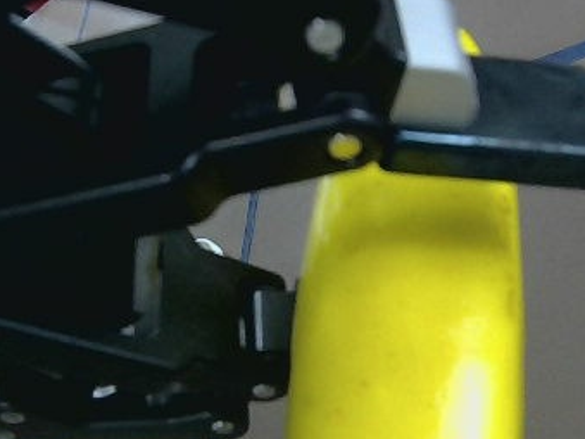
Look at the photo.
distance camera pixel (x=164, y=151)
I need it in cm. 12.4 cm
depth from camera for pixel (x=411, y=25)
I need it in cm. 11.7 cm
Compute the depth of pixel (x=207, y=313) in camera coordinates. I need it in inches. 6.9 in
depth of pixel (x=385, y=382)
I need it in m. 0.136 m
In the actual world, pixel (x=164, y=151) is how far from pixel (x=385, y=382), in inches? 2.1 in
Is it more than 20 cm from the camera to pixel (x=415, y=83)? no
